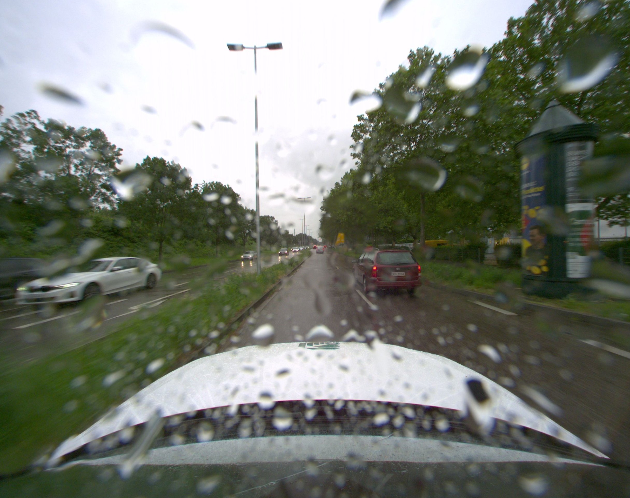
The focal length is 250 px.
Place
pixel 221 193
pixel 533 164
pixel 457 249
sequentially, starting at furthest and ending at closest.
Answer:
pixel 221 193
pixel 457 249
pixel 533 164

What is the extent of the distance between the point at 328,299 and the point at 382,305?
59.6 inches

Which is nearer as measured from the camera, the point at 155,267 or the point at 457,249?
the point at 155,267

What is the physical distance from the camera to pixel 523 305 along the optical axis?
20.7ft

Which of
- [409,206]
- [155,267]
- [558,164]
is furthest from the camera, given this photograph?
[409,206]

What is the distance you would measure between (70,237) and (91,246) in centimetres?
188

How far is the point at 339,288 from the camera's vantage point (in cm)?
905

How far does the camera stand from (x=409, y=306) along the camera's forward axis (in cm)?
691

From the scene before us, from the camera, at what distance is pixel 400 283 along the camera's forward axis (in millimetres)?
7045

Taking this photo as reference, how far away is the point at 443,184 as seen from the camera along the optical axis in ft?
42.8

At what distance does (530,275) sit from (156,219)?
30519 millimetres

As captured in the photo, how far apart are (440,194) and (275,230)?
57.3 m

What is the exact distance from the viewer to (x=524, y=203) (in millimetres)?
7213

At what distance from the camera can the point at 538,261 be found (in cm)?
685

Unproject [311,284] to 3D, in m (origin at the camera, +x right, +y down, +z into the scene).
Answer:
(-0.15, 1.43, 10.29)

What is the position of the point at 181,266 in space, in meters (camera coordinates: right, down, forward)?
(-12.41, 1.62, 23.52)

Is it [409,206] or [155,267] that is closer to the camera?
[155,267]

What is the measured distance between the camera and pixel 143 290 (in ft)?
34.4

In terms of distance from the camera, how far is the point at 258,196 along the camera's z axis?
10.9 metres

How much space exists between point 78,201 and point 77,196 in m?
3.68

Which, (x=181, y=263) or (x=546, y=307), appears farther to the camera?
(x=181, y=263)

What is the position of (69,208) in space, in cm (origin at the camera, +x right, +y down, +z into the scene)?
(-1424, -229, 1463)

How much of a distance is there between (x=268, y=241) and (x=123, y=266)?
212 ft
